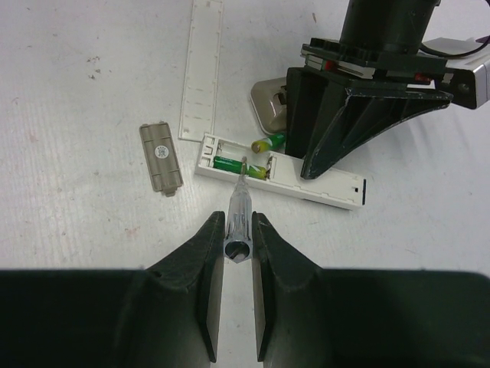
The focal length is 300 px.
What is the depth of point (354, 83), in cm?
19.2
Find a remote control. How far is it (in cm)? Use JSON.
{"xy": [321, 186], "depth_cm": 25.6}
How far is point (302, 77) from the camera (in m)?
0.238
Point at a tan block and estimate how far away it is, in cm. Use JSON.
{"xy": [268, 107], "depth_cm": 26.4}
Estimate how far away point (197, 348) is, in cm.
6.7
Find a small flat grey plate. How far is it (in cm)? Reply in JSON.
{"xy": [161, 156], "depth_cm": 24.4}
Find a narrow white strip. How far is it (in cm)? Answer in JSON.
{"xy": [200, 69], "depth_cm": 27.4}
